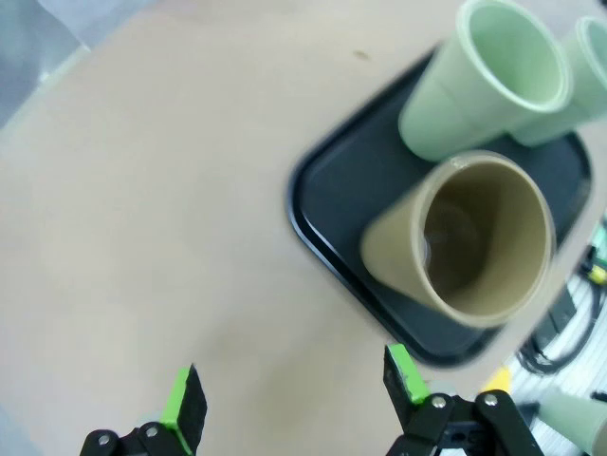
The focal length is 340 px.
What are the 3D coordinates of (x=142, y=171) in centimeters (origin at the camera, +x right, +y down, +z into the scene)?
(-14.8, -6.0, 30.1)

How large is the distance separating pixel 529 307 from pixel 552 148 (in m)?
0.19

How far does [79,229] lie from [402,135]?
1.079 ft

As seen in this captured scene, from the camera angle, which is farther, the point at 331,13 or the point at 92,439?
the point at 331,13

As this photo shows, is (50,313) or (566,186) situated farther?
(566,186)

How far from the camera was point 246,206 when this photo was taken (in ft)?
1.00

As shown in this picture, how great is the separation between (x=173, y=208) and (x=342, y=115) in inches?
7.13

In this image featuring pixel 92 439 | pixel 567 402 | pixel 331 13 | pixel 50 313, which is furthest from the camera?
pixel 567 402

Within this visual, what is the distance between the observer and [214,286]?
0.985 feet

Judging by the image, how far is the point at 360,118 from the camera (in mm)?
304

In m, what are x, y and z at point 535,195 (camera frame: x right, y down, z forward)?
(0.130, -0.021, 0.157)

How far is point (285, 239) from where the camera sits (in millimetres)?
305

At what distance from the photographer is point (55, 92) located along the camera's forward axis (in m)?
0.30

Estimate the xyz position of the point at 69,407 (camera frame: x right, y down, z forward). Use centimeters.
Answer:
(-25.1, 19.0, 28.5)

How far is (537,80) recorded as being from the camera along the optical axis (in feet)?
0.63

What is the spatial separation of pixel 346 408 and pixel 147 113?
0.35 m

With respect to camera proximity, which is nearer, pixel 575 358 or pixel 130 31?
pixel 130 31

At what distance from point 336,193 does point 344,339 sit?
133mm

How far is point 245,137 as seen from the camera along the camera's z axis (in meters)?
0.31

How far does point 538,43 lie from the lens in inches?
6.93

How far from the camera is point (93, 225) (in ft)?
0.97

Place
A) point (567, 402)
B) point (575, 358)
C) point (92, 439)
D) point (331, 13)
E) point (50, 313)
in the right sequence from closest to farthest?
point (92, 439) → point (50, 313) → point (331, 13) → point (567, 402) → point (575, 358)

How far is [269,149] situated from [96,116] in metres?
0.19
